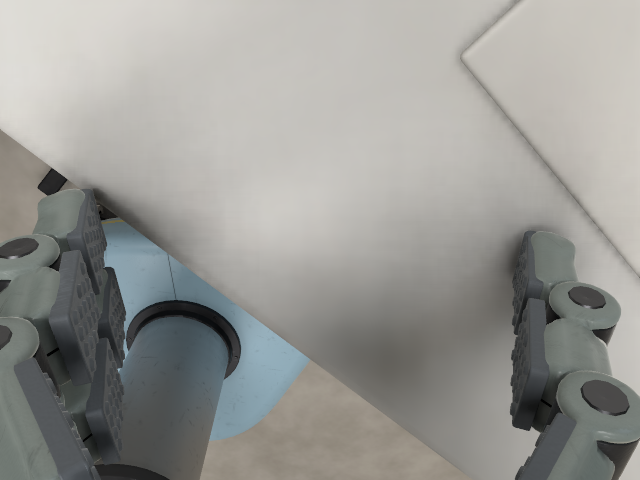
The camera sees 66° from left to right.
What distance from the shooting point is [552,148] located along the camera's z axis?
12.7cm

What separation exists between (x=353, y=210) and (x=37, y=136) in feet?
0.28

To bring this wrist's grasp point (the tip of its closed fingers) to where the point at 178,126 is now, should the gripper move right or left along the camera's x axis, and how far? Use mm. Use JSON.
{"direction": "left", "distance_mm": 35}

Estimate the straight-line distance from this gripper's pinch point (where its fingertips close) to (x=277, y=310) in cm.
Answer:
2.5

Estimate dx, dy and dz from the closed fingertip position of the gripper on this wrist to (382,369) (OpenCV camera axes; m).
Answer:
(0.023, 0.040, 0.025)

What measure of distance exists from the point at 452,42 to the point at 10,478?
0.391 feet

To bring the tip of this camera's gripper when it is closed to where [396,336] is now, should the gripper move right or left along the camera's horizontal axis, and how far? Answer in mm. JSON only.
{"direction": "right", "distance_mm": 27}

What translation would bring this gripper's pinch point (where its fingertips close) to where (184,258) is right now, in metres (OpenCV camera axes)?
(-0.039, 0.001, 0.004)

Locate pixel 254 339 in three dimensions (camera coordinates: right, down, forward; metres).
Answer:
(-0.113, 0.172, 0.855)

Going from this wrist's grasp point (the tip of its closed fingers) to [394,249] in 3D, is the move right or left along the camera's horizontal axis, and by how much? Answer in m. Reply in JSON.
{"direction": "right", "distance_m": 0.024}

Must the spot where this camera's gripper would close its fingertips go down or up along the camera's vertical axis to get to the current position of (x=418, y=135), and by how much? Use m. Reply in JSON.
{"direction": "up", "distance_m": 0.032}

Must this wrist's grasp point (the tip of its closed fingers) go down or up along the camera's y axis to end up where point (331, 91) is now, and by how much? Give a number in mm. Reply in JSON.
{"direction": "up", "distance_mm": 42}

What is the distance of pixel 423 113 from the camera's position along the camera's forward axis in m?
0.13

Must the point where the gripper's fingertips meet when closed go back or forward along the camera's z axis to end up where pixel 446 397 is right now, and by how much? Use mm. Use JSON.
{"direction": "forward", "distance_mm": 31}

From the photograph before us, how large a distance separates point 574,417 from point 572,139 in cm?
7.1

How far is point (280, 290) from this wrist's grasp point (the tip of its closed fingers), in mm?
17

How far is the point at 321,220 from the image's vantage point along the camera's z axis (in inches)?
5.57

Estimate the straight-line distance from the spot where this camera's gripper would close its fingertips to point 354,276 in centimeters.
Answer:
1.5

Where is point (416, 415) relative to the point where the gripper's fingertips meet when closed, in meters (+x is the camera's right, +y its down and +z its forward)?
(0.037, 0.060, 0.036)

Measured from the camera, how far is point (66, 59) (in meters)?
0.12
